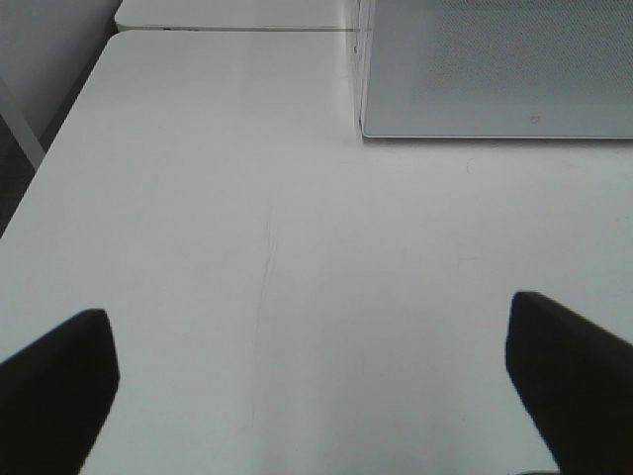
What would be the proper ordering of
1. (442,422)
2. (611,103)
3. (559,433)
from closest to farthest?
1. (559,433)
2. (442,422)
3. (611,103)

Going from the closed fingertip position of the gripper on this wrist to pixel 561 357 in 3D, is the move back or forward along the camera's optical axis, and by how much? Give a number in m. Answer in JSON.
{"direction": "back", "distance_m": 0.022}

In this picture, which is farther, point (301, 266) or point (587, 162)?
point (587, 162)

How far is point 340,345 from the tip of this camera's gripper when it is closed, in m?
0.28

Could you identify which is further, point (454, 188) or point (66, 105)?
point (66, 105)

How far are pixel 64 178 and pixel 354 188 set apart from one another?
30.4cm

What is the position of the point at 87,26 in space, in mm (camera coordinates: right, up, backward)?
(-325, 271, -704)

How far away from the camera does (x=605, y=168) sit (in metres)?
0.50

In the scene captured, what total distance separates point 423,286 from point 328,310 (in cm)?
8.5

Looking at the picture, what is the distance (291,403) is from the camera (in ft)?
1.18

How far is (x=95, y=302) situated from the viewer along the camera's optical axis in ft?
1.37

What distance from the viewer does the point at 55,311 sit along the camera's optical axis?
414mm

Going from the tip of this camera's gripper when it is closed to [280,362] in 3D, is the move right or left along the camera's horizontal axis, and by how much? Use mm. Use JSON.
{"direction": "left", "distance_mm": 27}

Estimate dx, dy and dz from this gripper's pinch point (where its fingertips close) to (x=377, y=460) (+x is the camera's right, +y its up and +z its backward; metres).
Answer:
(0.042, -0.134, -0.213)

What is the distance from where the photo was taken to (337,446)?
0.34 metres

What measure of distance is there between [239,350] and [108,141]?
1.013ft

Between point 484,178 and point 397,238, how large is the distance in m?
0.12

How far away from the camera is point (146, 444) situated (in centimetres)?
34.4

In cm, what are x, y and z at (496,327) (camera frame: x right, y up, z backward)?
(14.6, -8.9, -39.5)

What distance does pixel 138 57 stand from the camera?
2.177 ft

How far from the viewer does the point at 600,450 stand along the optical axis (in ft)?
0.29

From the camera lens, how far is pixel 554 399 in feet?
0.34

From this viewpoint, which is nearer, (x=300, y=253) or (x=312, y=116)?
(x=300, y=253)

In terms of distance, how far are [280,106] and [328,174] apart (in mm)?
130

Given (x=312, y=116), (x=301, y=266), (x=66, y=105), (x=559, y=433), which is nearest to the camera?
(x=559, y=433)

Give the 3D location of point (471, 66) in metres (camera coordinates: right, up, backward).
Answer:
(0.147, 0.140, -0.462)

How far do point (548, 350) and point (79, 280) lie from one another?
0.42m
